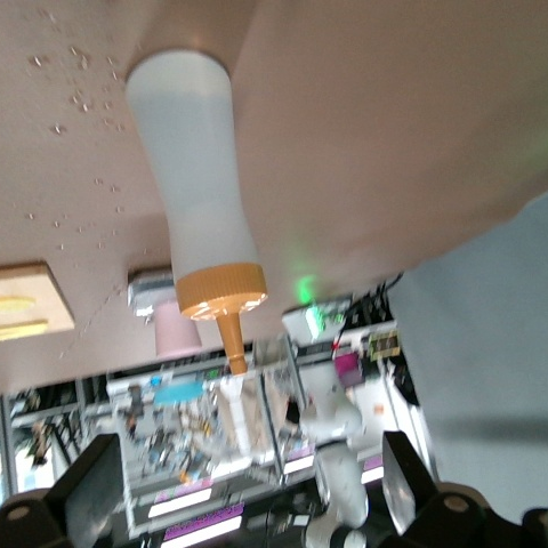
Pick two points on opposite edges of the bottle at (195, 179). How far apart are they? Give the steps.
True size ≈ 20.8 cm
Endpoints: (170, 51), (235, 374)
Size in pixels = sqrt((235 - 170)^2 + (374 - 51)^2) = 329 px
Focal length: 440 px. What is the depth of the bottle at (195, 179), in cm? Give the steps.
Depth = focal length * true size / size in pixels = 440 * 20.8 / 329 = 27.8 cm
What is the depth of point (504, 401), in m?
1.71
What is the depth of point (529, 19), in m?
0.32
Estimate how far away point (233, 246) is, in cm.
26.4
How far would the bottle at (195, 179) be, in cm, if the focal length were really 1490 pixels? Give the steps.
Depth = focal length * true size / size in pixels = 1490 * 20.8 / 329 = 94.2 cm
